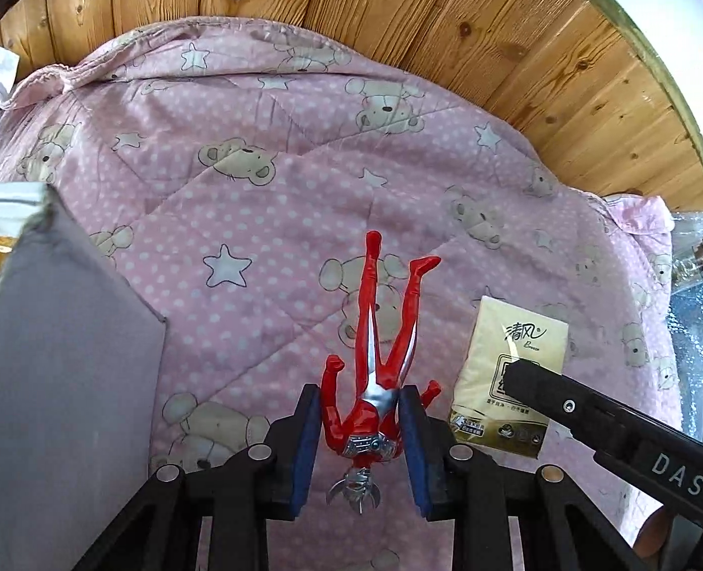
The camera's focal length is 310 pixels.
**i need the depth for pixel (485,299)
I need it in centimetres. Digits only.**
14.9

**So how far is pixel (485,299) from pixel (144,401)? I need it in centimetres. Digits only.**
17.4

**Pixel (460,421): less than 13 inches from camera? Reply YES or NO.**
YES

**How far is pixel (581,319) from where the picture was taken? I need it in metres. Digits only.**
0.245

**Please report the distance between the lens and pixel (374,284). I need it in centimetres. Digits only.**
13.9

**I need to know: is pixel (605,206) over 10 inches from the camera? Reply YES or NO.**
YES

